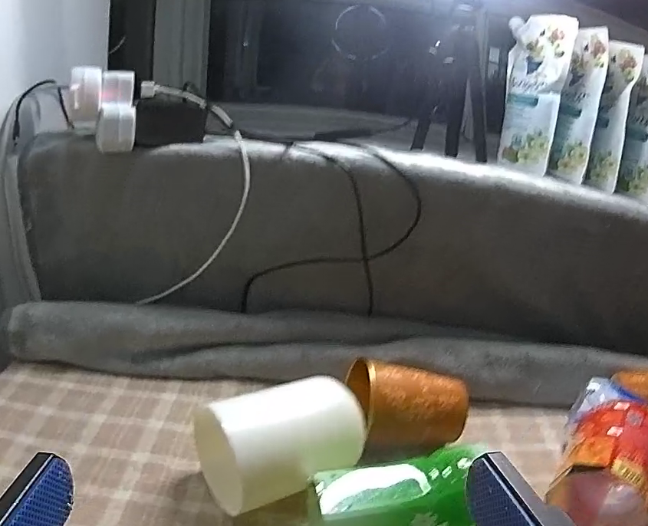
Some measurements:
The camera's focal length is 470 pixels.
| the surface at column 605, row 214 distance to camera | 15.6 in |
| the surface at column 605, row 214 / the surface at column 429, row 398 distance | 10.1 in |
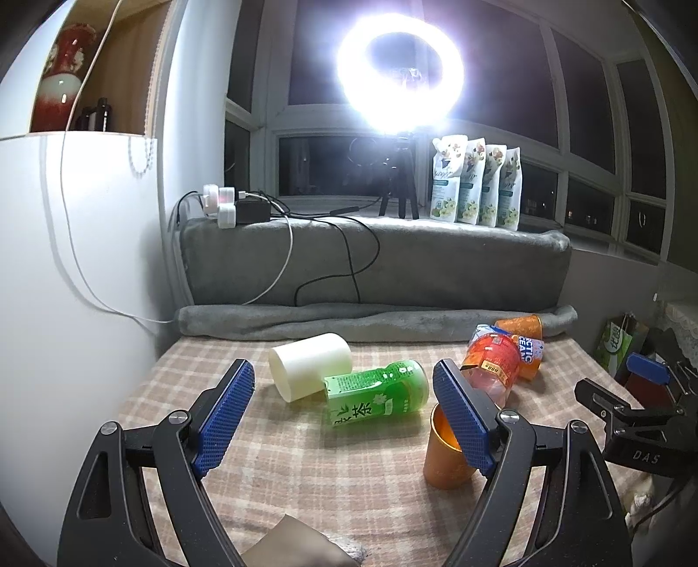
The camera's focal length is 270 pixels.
| the surface at column 290, row 225 distance to camera | 17.0 in |
| the surface at column 148, row 251 / the surface at column 323, row 186 distance | 34.5 in |
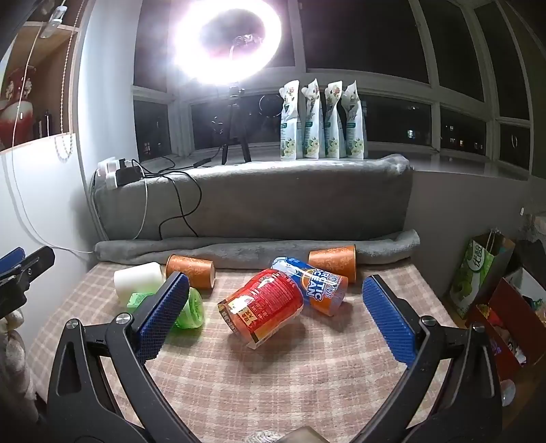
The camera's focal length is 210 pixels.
| the surface at column 409, row 251 distance to camera | 13.9 in |
| the surface at column 297, row 205 / the surface at column 409, row 251 distance | 9.8 in |
